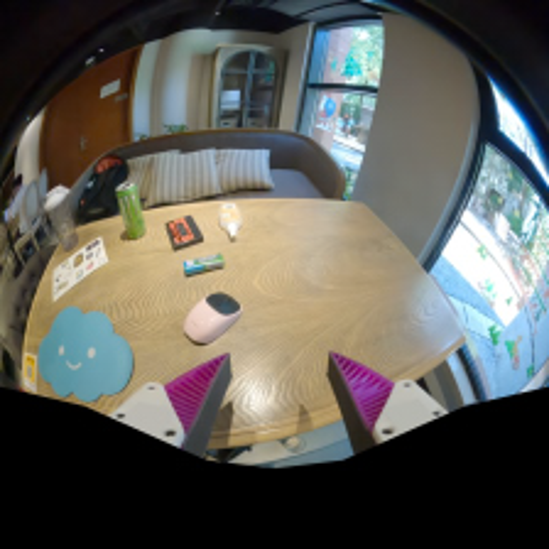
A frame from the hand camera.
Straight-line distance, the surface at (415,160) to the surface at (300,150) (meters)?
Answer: approximately 0.849 m
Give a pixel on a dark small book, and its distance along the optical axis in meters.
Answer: (185,234), 0.487 m
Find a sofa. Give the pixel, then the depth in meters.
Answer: (292,182), 1.265 m
